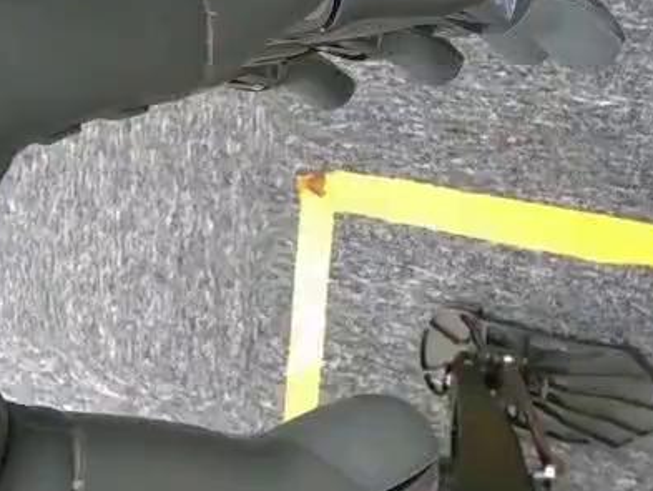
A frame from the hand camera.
Measure the straight-line distance from the spot at (45, 375) to the spot at (103, 212). Measure in centimetres.
about 27.8 centimeters
Work out how far the spot at (45, 375) is from the camera's viewpoint. Measure in centimetres.
about 108.3 centimeters
Please tell me the depth of the spot at (404, 376) as seen from the camera. Measure in centimetres.
about 75.2 centimeters
does the camera sit more than 40 centimeters from the spot at (574, 458)
Yes or no?
yes
does the spot at (253, 210) exceed 200 centimeters in distance from the camera
Yes or no?
no
Please report the distance between the lens and the spot at (27, 375). Measure in centimetres.
about 110.8 centimeters
